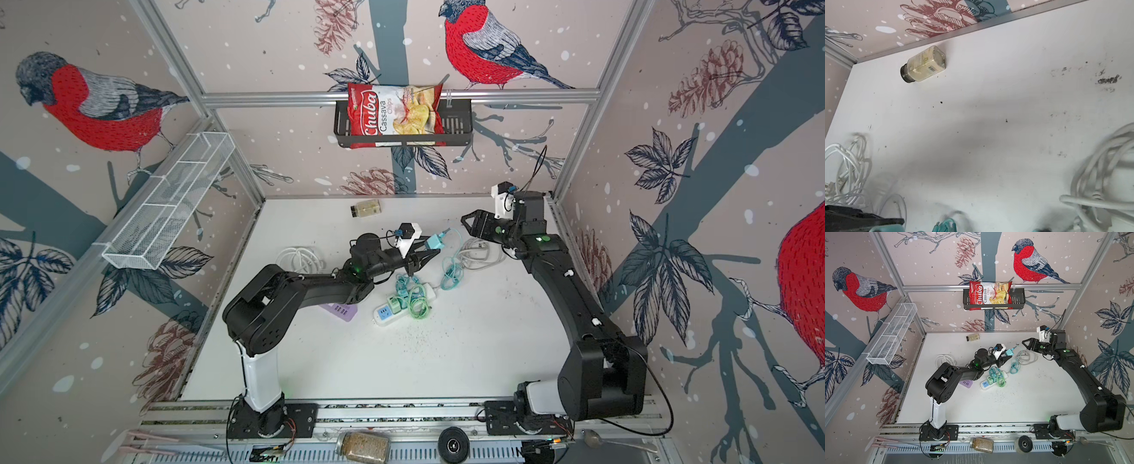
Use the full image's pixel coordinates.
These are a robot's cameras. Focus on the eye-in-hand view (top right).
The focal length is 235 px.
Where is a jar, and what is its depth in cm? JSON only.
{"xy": [922, 67], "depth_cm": 51.8}
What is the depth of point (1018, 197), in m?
0.332
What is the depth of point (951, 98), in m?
0.484
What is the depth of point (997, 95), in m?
0.419
